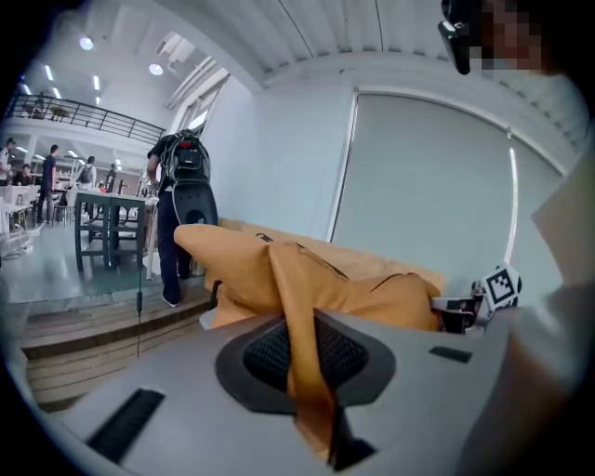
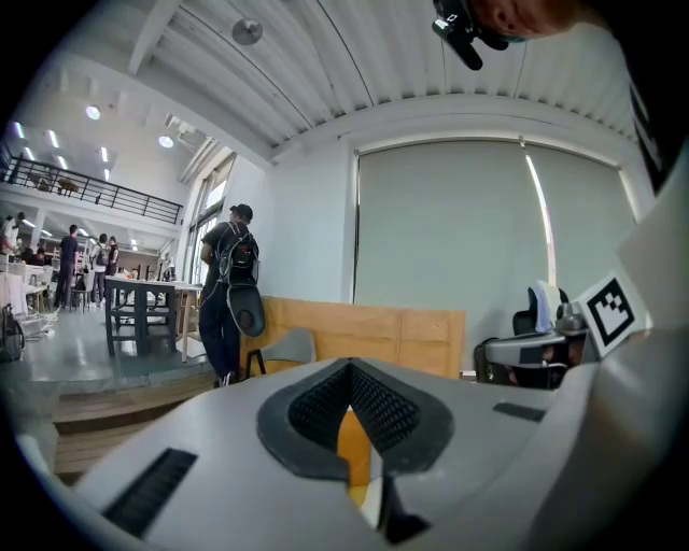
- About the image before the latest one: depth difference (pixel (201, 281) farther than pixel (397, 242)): 17.7in
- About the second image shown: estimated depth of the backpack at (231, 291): 44.5in
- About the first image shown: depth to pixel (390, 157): 36.1in
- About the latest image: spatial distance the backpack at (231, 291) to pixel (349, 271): 38.1in
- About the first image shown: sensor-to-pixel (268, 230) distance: 43.3in
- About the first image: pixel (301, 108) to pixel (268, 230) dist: 46.0in
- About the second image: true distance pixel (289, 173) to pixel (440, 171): 62.1in
